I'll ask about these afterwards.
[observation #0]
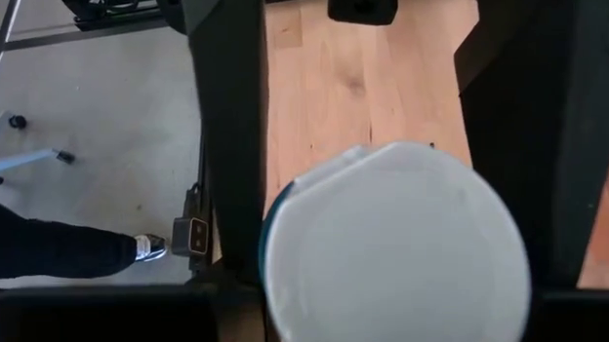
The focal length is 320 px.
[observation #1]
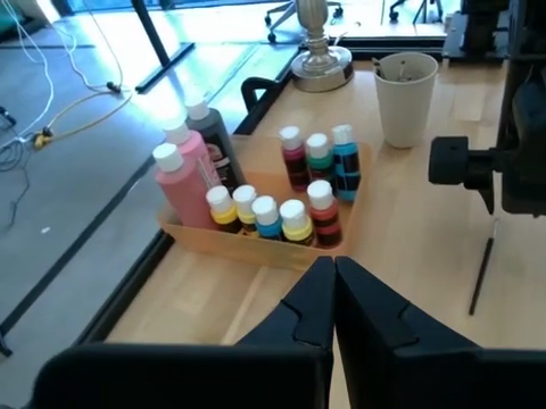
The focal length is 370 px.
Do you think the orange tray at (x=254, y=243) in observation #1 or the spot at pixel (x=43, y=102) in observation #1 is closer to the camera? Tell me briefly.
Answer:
The closer one is the orange tray at (x=254, y=243) in observation #1.
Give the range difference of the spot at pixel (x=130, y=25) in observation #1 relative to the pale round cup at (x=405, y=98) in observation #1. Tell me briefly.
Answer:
3369 millimeters farther.
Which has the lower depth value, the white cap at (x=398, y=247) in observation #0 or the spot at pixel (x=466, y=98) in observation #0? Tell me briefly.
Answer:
That would be the white cap at (x=398, y=247) in observation #0.
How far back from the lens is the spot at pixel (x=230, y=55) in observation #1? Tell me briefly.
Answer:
2959 millimeters, roughly.
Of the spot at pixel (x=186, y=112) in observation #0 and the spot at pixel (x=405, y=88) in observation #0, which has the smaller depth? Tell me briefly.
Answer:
I'd say the spot at pixel (x=405, y=88) in observation #0.
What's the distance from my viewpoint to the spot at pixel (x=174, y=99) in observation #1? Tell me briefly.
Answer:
2648 millimeters from the camera.
